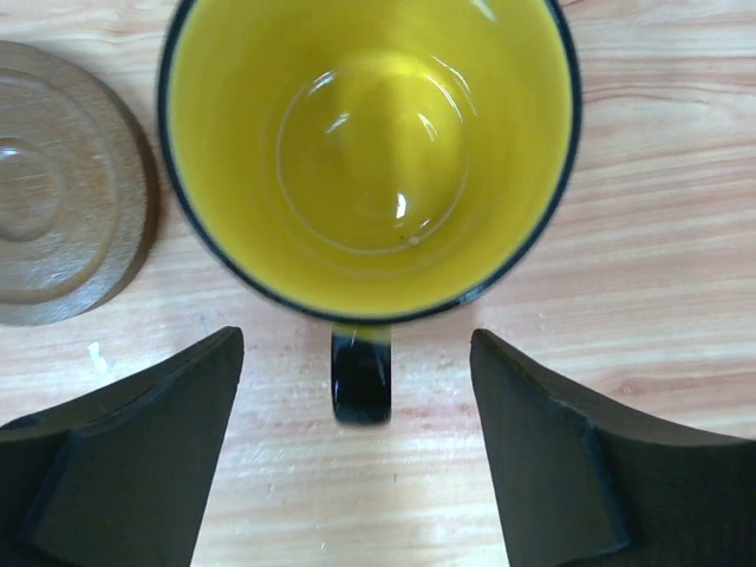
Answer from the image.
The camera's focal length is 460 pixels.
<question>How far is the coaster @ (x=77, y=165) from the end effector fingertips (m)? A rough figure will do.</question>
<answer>The gap is 0.13 m.</answer>
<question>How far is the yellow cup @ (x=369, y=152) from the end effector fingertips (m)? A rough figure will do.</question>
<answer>The gap is 0.08 m.</answer>
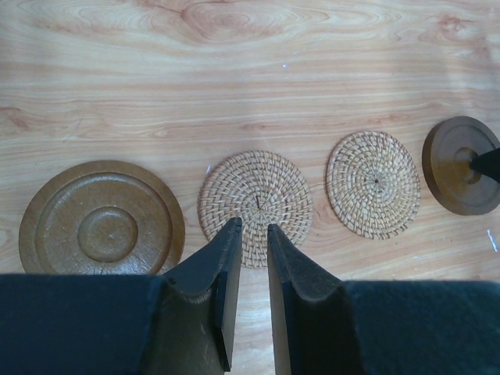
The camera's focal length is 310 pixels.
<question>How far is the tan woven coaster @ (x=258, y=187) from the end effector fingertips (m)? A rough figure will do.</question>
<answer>The gap is 0.11 m.</answer>
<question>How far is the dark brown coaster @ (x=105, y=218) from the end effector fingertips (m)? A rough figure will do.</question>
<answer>The gap is 0.13 m.</answer>
